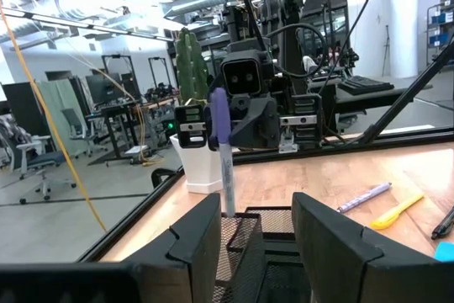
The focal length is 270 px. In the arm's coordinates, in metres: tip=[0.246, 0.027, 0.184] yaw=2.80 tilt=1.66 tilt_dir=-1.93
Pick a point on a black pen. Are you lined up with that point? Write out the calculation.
Black pen: pixel (444, 227)
Where the gripper would land, going straight down: below the picture
Error right in the picture ≈ 0.246 m
Error up in the picture ≈ 0.223 m
Picture right, in the arm's axes = (cos(yaw), sin(yaw)) = (cos(2.80), sin(2.80)) = (-0.942, 0.335)
Picture up, in the arm's axes = (-sin(yaw), cos(yaw)) = (-0.335, -0.942)
Move = error right × picture right + error up × picture up = 0.246 × (-0.942, 0.335) + 0.223 × (-0.335, -0.942) = (-0.306, -0.128) m
Target = tip + move = (0.246, 0.027) + (-0.306, -0.128) = (-0.060, -0.101) m
Distance to move = √((-0.306)² + (-0.128)²) = 0.332 m
Lined up (within 0.02 m)? 0.332 ≥ 0.02, so no
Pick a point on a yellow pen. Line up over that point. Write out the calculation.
Yellow pen: pixel (387, 219)
Where the gripper would land, going straight down: below the picture
Error right in the picture ≈ 0.194 m
Error up in the picture ≈ 0.269 m
Picture right, in the arm's axes = (cos(yaw), sin(yaw)) = (cos(2.80), sin(2.80)) = (-0.942, 0.335)
Picture up, in the arm's axes = (-sin(yaw), cos(yaw)) = (-0.335, -0.942)
Move = error right × picture right + error up × picture up = 0.194 × (-0.942, 0.335) + 0.269 × (-0.335, -0.942) = (-0.273, -0.188) m
Target = tip + move = (0.246, 0.027) + (-0.273, -0.188) = (-0.027, -0.161) m
Distance to move = √((-0.273)² + (-0.188)²) = 0.331 m
Lined up to begin with (within 0.02 m)? 0.331 ≥ 0.02, so no
